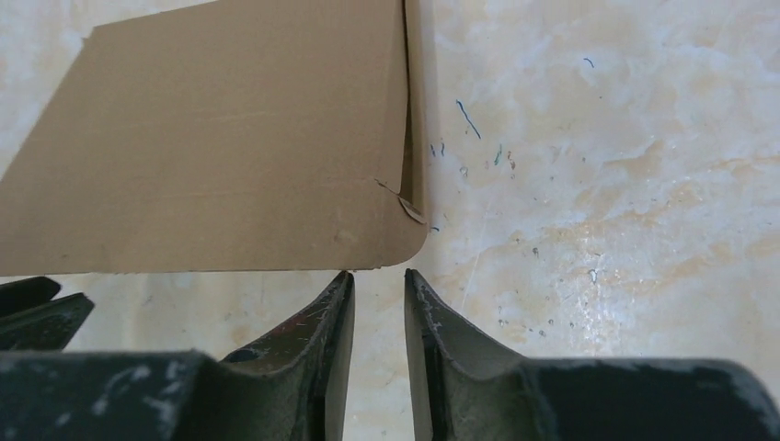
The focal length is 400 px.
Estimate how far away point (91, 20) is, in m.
0.277
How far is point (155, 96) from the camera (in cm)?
18.9
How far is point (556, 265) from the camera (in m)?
0.205
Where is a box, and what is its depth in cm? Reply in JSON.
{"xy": [220, 155], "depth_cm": 16.1}
